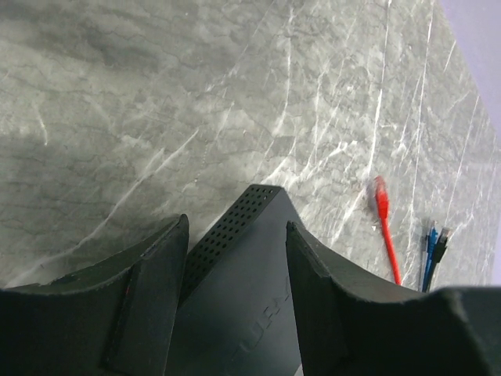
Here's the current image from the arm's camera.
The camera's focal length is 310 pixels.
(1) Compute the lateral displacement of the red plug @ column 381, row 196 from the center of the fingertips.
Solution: 12.4 centimeters to the right
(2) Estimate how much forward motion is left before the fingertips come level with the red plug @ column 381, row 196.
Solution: 9.2 centimeters
